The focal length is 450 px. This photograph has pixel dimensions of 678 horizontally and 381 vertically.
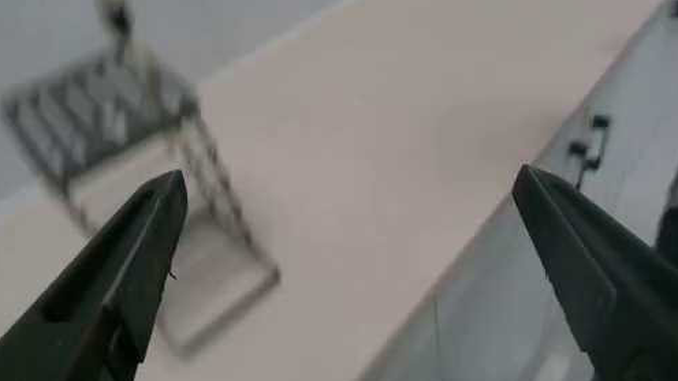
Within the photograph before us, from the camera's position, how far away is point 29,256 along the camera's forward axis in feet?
1.492

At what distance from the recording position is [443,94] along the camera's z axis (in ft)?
1.869

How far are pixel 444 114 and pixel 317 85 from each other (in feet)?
0.620

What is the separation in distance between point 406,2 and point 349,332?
661 millimetres

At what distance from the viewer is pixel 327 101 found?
1.939 ft

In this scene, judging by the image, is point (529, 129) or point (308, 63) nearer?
point (529, 129)

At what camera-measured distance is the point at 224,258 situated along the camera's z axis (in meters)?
0.410

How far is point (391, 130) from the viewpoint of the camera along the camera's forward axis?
20.77 inches

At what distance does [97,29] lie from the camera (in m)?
0.627

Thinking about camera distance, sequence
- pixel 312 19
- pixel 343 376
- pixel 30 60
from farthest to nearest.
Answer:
pixel 312 19
pixel 30 60
pixel 343 376

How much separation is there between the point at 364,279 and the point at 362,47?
44.0 centimetres

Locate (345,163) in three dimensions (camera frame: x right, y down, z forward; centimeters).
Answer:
(0.5, -3.0, 49.3)

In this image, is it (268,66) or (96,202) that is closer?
(96,202)

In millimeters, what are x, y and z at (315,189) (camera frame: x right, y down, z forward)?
(-27, -1, 467)

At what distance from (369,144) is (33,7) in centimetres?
47.7

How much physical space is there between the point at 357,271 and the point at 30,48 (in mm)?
540

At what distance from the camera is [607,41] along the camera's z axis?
0.618 metres

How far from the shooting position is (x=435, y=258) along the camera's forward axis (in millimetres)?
387

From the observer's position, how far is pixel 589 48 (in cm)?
61.1

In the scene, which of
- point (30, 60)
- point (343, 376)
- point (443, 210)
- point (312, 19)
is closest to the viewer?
point (343, 376)

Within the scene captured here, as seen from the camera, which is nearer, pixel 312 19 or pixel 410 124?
pixel 410 124

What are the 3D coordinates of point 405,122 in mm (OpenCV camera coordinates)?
(77, -82, 536)

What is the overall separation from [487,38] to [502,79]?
0.399 feet
